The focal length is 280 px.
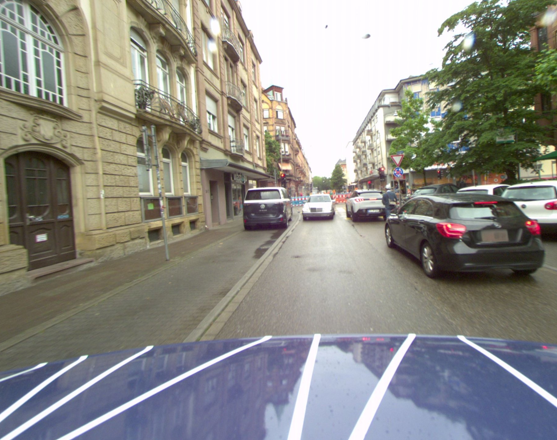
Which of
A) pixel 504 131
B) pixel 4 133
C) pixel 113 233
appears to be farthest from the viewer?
pixel 504 131

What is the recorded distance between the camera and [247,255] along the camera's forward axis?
26.9 ft

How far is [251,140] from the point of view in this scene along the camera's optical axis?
23.7 meters

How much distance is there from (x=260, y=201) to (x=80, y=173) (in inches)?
259

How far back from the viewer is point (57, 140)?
6841mm

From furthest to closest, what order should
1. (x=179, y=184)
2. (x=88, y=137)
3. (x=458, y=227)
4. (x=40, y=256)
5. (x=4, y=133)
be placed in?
(x=179, y=184)
(x=88, y=137)
(x=40, y=256)
(x=4, y=133)
(x=458, y=227)

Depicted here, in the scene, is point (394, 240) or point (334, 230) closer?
point (394, 240)

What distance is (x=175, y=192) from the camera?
11800mm

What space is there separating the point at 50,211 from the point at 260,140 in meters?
21.7

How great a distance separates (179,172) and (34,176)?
534 cm

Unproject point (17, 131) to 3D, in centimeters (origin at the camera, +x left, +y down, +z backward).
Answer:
(491, -172, -603)

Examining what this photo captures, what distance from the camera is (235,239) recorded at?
1129 cm

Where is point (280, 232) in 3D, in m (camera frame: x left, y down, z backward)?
(-0.22, 0.51, -12.34)

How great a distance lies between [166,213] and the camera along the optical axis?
1078cm

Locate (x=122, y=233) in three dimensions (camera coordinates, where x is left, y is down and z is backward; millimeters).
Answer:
(4206, 338, -8526)

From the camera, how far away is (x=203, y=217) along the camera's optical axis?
13693mm

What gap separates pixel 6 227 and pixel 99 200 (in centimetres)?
186

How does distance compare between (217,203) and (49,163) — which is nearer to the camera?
(49,163)

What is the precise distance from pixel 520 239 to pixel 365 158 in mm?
60351

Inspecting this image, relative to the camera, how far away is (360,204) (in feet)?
42.6

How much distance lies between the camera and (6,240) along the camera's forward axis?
242 inches

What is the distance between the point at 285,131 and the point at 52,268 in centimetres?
4818

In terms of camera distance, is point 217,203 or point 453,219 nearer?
point 453,219
